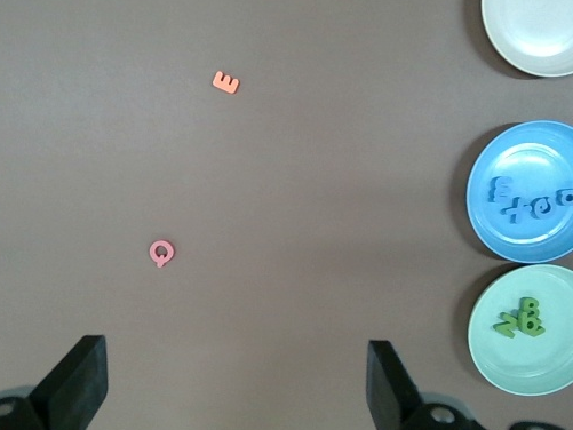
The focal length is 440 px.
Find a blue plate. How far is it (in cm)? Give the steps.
Pixel: (538, 183)
Edges: (537, 121), (537, 262)
Span in pixels = 262 − 121 = 141 px
Actual span ≈ 19.5 cm
Depth = focal length × actual span ÷ span in pixels = 440 × 19.5 ÷ 141 = 60.9 cm
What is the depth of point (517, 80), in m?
0.61
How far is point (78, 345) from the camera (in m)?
0.14
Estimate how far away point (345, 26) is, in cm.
59.6
